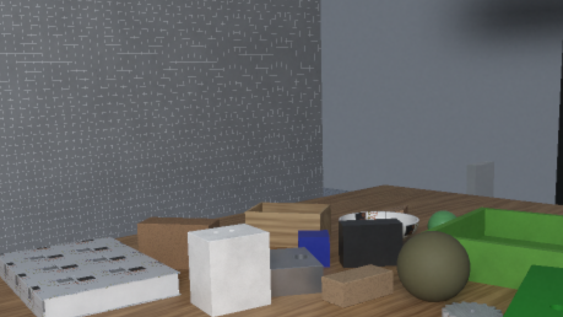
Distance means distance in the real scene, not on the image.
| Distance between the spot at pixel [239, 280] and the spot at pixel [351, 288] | 105mm |
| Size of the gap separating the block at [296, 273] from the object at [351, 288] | 16mm |
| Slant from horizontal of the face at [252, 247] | 90° |
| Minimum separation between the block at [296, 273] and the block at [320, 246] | 17mm |
